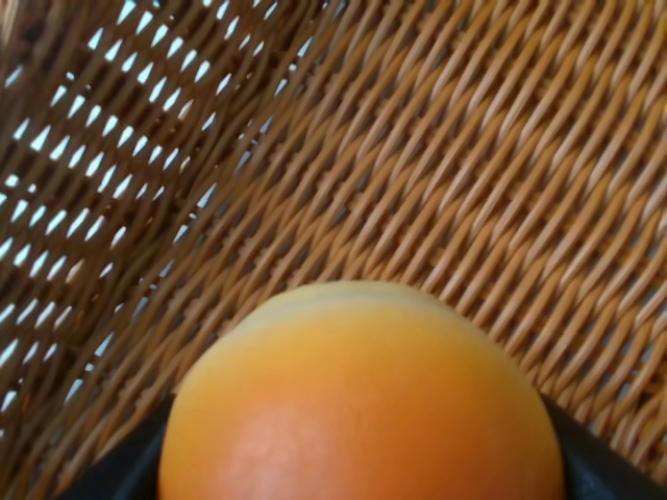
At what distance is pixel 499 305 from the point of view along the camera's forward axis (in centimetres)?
16.3

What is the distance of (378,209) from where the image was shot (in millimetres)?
167

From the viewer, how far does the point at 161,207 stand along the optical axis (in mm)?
172

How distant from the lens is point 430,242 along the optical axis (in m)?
0.164

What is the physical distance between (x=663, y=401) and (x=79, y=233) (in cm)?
15.1

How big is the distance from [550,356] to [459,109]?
69mm

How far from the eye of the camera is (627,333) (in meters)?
0.159

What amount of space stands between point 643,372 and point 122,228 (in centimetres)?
13.8

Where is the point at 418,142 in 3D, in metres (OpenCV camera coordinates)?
(0.023, -0.030, 0.169)

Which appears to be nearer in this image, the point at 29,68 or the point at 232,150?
the point at 29,68

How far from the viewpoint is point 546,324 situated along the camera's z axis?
161 mm

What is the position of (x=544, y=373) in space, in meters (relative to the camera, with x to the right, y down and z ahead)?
(0.054, 0.030, 0.159)

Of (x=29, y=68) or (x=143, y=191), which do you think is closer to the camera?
(x=29, y=68)

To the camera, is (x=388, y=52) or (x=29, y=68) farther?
(x=388, y=52)

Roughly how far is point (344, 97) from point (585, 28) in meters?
0.067

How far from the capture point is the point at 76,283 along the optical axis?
16.5 centimetres

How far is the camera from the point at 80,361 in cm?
16.9

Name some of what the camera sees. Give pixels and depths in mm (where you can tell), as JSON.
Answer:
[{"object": "wicker basket", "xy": [470, 156], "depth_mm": 166}, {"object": "orange", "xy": [360, 407]}]
